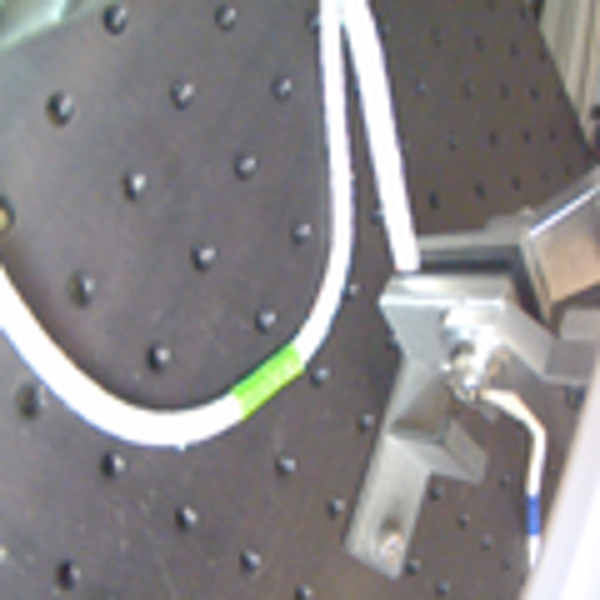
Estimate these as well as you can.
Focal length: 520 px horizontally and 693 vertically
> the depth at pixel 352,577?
172 mm.
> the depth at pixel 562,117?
280 mm.
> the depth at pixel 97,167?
122 mm.
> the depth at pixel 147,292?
130 mm.
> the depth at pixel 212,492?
141 mm.
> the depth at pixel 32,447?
111 mm.
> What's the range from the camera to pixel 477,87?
223 mm.
